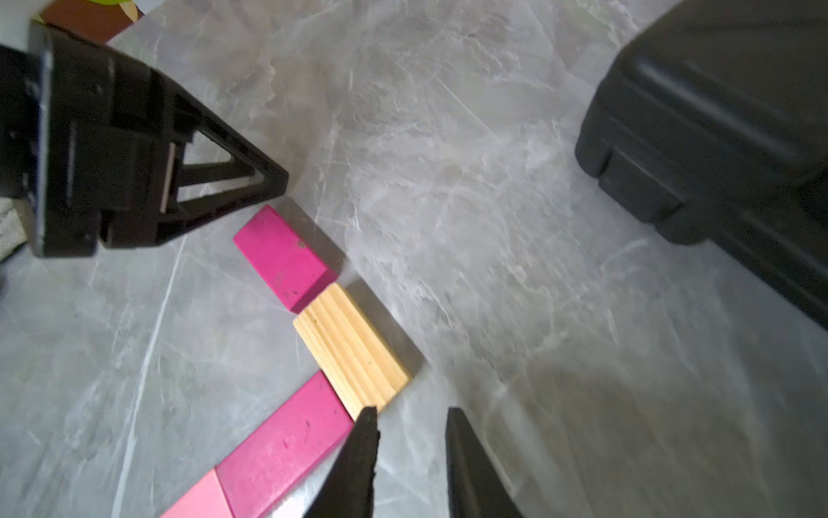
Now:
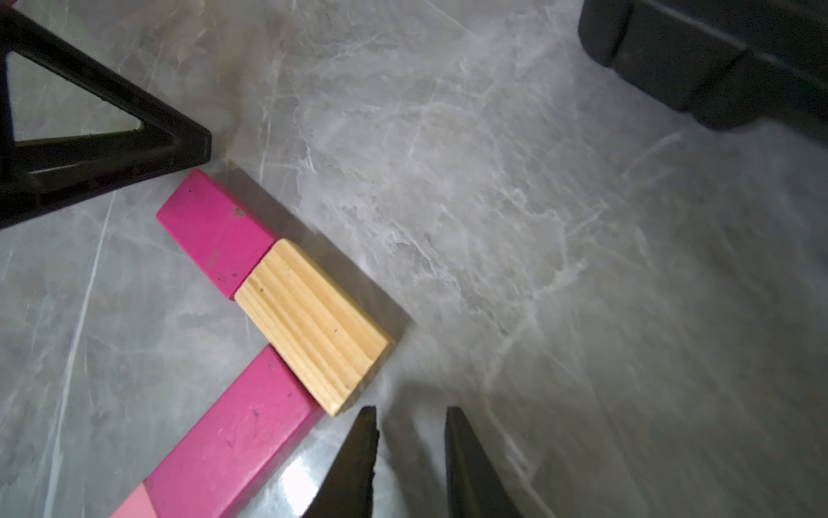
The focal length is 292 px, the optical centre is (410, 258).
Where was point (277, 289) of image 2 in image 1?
[327, 322]
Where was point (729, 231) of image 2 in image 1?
[675, 321]
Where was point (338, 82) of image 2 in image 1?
[383, 157]
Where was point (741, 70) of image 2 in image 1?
[683, 212]
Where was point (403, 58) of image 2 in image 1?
[437, 145]
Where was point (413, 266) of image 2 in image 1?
[434, 318]
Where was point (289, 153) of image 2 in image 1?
[339, 211]
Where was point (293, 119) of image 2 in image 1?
[344, 183]
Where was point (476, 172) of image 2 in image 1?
[489, 249]
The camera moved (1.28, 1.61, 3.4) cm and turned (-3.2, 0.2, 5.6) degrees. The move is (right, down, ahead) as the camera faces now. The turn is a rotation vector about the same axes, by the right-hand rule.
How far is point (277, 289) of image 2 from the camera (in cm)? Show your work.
Match in image 1: (327, 322)
Lens distortion: small
With the camera's turn undone = (327, 322) rotated by (3.2, -0.2, -5.6) degrees = (333, 313)
Disparity in x = 333 - 277 = 56 px
Pixels from centre = 333 - 410 = -77 px
Depth = (focal length × move right - pixels from centre × move ahead) / disparity = (292 × 1.28 - (-77) × 3.4) / 56 = (373.76 - (-261.8)) / 56 = 635.56 / 56 = 11.3 cm
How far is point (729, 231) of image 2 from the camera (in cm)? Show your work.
Match in image 1: (675, 321)
Lens distortion: small
With the camera's turn undone = (675, 321) rotated by (3.2, -0.2, -5.6) degrees = (675, 278)
Disparity in x = 675 - 729 = -54 px
Pixels from centre = 675 - 410 = 265 px
Depth = (focal length × move right - pixels from centre × move ahead) / disparity = (292 × 1.28 - 265 × 3.4) / (-54) = (373.76 - 901) / (-54) = -527.24 / (-54) = 9.8 cm
